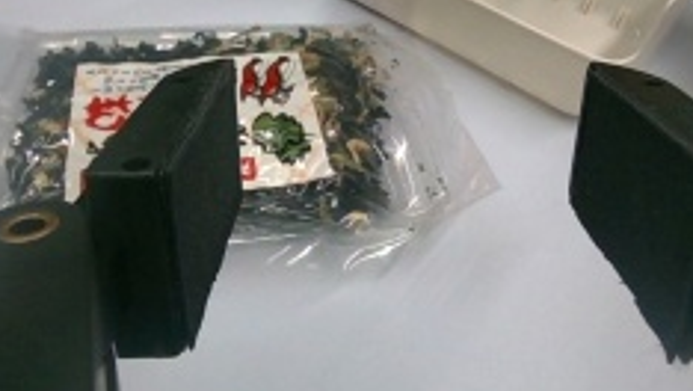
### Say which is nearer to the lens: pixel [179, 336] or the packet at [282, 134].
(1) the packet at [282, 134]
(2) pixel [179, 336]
(2)

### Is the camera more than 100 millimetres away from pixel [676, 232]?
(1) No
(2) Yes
(1)

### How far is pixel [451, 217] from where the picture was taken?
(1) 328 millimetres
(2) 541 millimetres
(1)

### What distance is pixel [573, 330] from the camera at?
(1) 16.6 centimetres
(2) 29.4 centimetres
(2)

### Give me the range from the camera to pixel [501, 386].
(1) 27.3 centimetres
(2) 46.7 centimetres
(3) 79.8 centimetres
(1)

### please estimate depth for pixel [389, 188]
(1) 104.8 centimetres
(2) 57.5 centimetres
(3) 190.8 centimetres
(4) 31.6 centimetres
(4)

